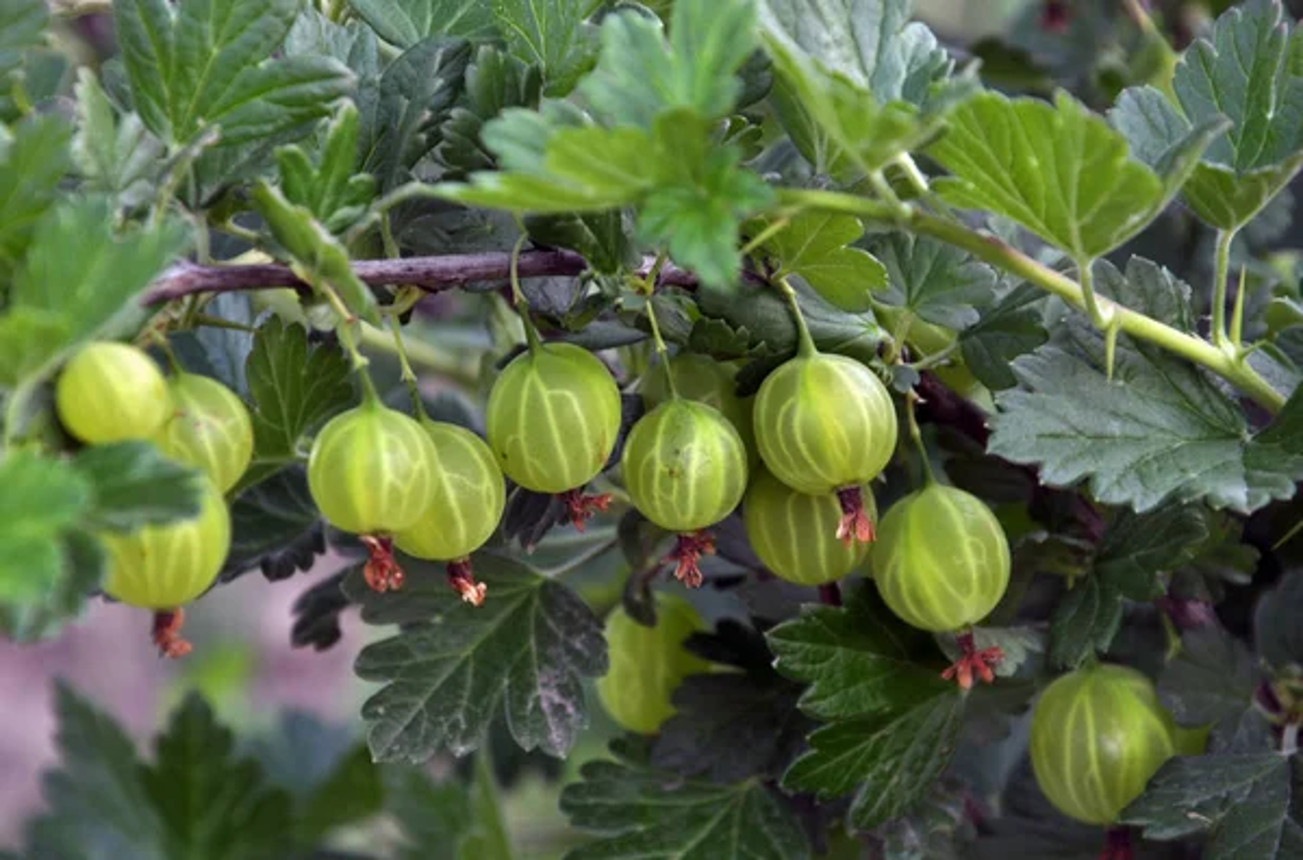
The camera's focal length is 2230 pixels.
From the look of it, the green leaf at <1056, 170> is 11 in from the camera.
distance from the lobed leaf at <476, 661> to the thin stem at <1054, 285> is roughly 4 in
Relative to the camera, the thin stem at <1054, 285> sits at a depth of 11 in.
